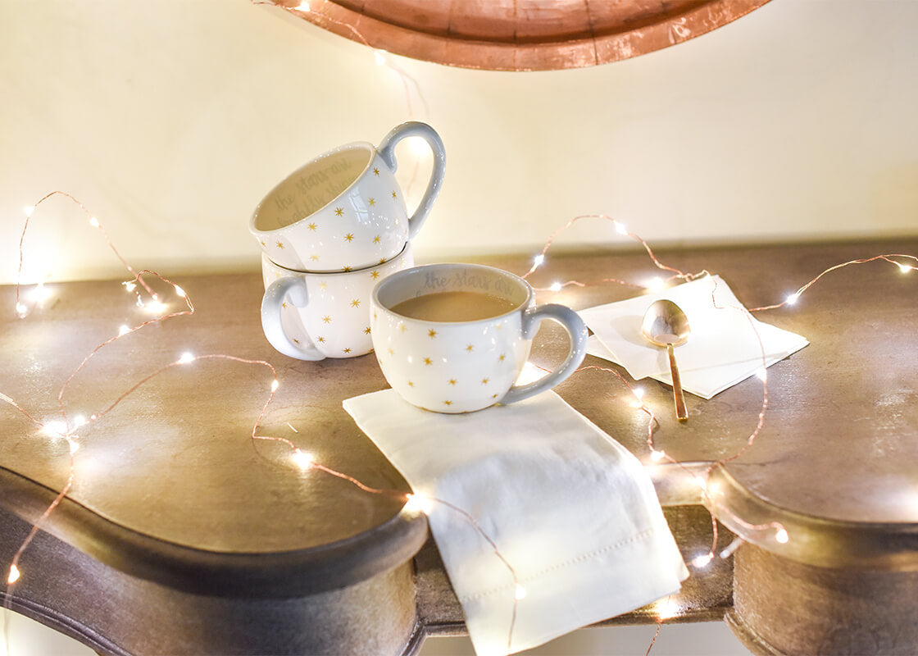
Q1. Am I right that the gold spoon at (668, 336) is closer to the camera than the white ceramic mug at (461, 341), or not? Reply YES or NO.
A1. NO

Q2. Am I right that the spot at pixel (712, 37) is closer to the camera than the spot at pixel (434, 395), or not? Reply YES or NO.
A2. NO

Q3. Quick one: depth of the folded napkin at (706, 345), in centimetres?
A3. 69.8 cm

